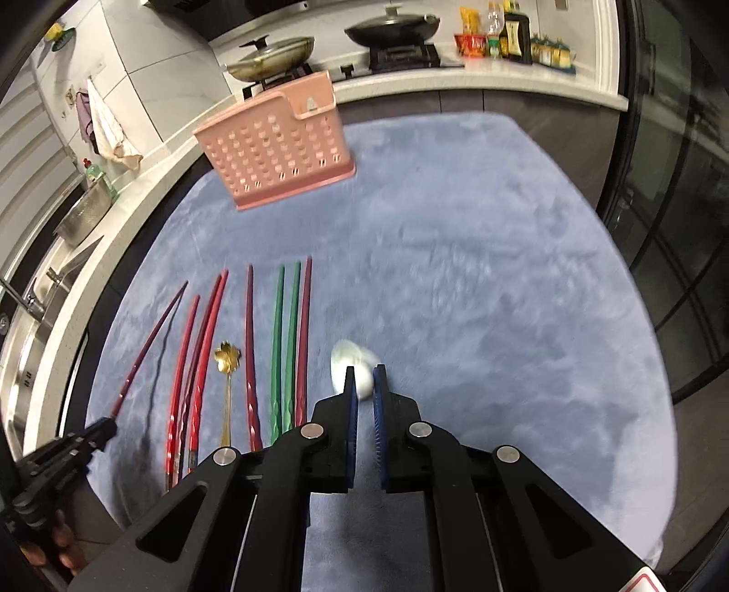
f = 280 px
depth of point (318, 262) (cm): 27.2
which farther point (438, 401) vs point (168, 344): point (168, 344)
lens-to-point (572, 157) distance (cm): 62.9
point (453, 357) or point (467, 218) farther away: point (467, 218)
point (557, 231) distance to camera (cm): 23.1
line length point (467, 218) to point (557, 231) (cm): 9.8
